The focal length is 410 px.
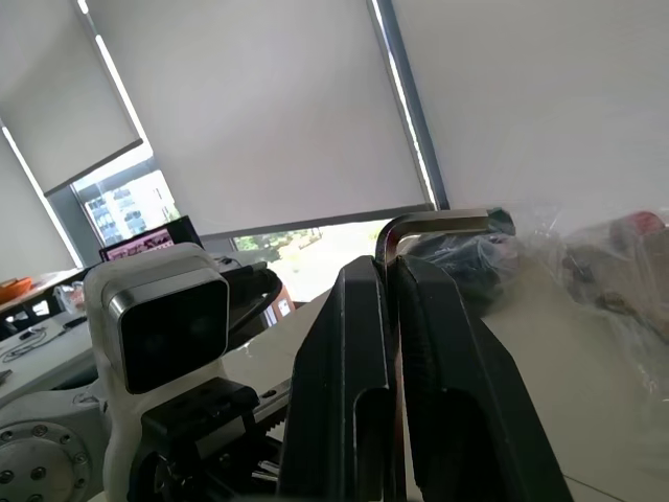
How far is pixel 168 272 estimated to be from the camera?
0.147 meters

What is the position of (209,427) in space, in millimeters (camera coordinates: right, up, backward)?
(-42, -61, -142)

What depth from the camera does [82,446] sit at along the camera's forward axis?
0.195 m

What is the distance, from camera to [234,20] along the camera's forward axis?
1.022 m

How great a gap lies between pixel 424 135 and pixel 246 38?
528 mm

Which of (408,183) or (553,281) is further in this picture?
(408,183)

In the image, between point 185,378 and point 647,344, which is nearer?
point 185,378

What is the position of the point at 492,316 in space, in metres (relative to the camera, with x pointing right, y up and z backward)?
(0.188, -0.077, -0.479)

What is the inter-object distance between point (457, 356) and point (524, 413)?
12 millimetres

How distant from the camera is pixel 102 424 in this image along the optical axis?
0.196 metres

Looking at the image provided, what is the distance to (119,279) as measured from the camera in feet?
0.452

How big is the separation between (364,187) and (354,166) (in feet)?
0.180

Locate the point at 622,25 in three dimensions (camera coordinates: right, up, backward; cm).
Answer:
(38.2, 29.5, -53.9)

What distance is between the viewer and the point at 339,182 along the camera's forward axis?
1048mm

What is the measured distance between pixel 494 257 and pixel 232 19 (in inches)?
34.95

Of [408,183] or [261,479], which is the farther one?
[408,183]

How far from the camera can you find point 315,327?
75 mm

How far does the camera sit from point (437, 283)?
0.078 m

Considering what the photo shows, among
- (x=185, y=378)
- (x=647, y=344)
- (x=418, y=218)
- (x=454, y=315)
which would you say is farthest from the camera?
(x=647, y=344)

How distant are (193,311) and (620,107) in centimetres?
66.9

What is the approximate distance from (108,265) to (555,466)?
0.460ft

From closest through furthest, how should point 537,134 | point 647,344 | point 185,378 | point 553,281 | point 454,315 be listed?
point 454,315, point 185,378, point 647,344, point 553,281, point 537,134

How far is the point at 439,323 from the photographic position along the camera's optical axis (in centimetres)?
6.8
